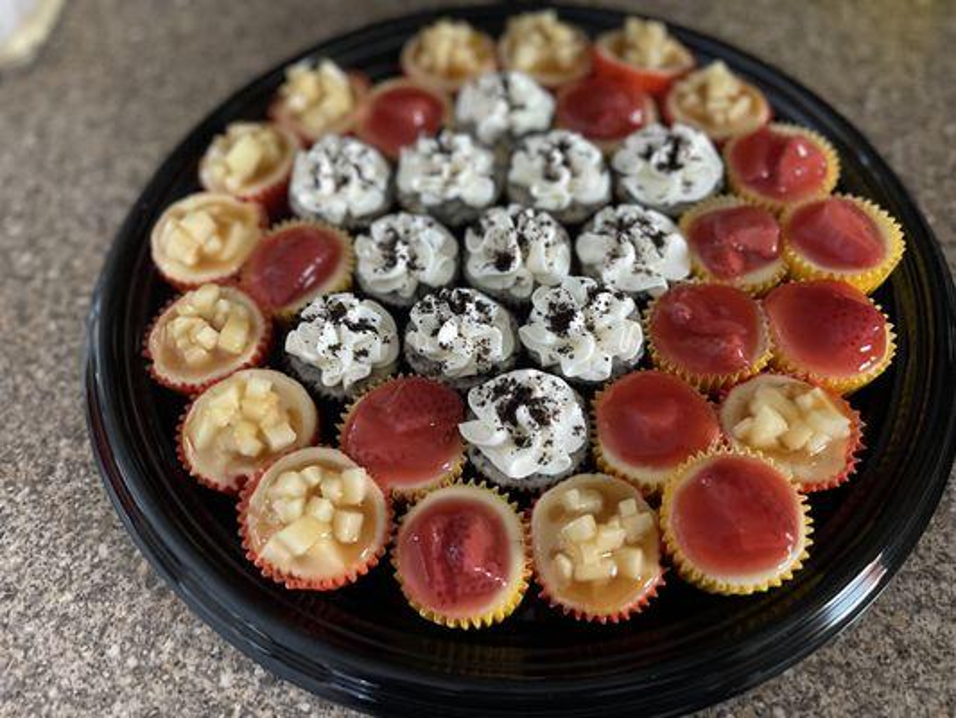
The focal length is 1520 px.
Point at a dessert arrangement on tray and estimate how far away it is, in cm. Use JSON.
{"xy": [521, 323], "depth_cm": 78.9}
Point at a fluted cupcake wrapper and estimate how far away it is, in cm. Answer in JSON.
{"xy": [293, 577], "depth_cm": 69.8}
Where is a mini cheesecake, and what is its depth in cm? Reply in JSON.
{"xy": [314, 521], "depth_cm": 69.9}
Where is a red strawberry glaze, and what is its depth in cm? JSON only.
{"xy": [736, 517], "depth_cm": 69.3}
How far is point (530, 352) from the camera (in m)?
0.761
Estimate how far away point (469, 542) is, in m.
0.693
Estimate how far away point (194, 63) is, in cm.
101.1
